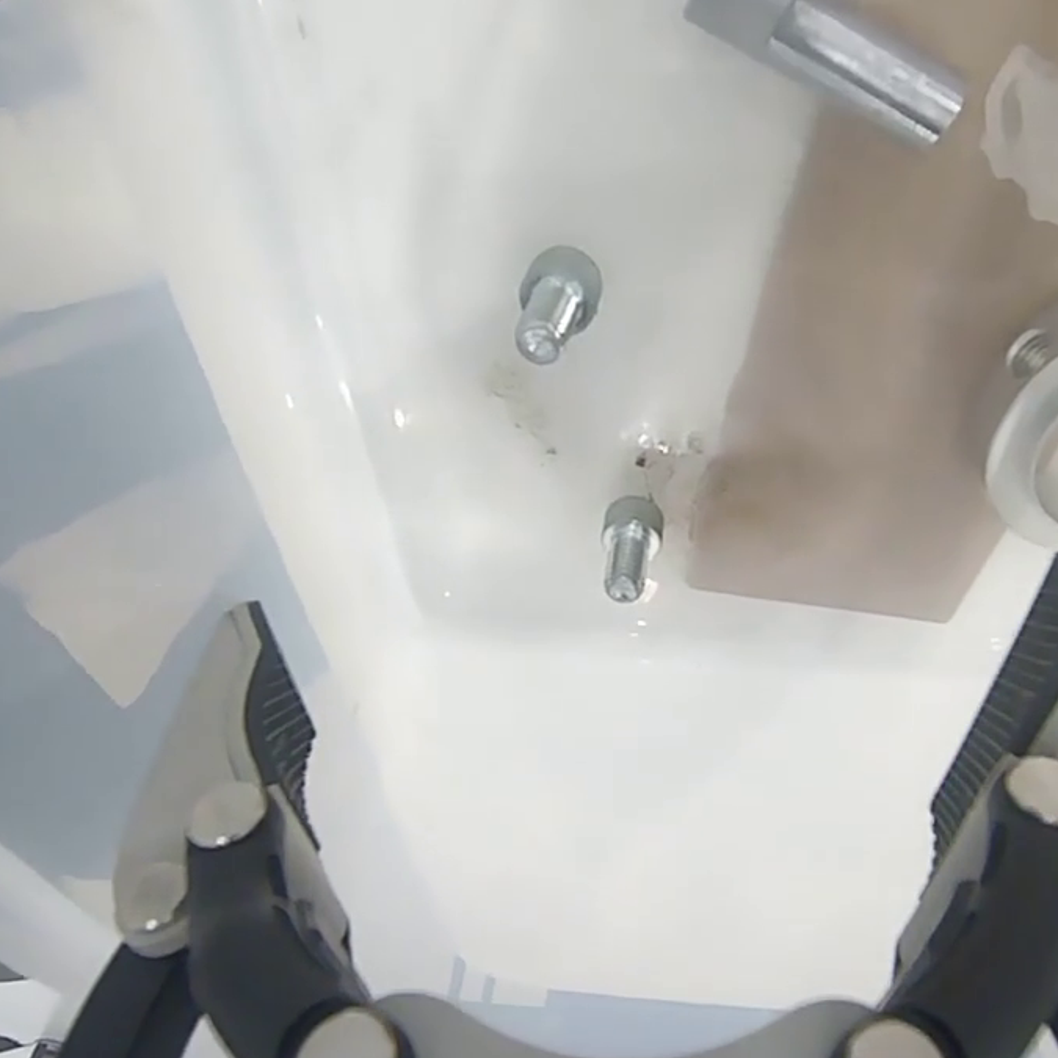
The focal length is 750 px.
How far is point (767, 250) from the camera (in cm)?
11.6
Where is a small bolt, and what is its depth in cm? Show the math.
Position in the image: (632, 527)
Edge pixels: (633, 496), (633, 602)
Size in the image = 602 - 496 = 106 px
Real size: about 2.1 cm
Distance = focal length * real size / size in the image = 750 * 2.1 / 106 = 14.9 cm
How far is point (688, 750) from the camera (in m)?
0.219
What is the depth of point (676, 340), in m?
0.127
